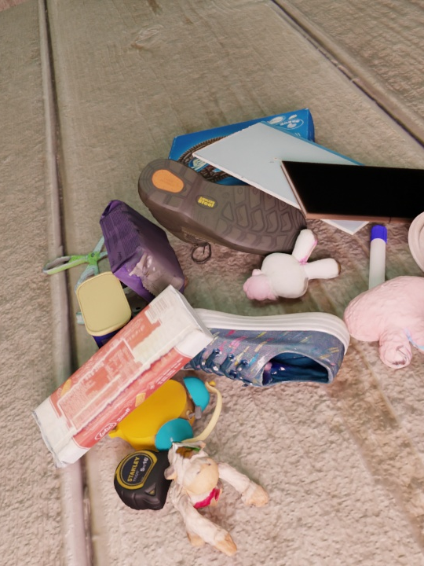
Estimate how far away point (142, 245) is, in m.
0.944
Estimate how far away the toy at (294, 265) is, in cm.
91.6
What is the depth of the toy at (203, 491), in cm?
67.4
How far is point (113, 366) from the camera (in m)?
0.773
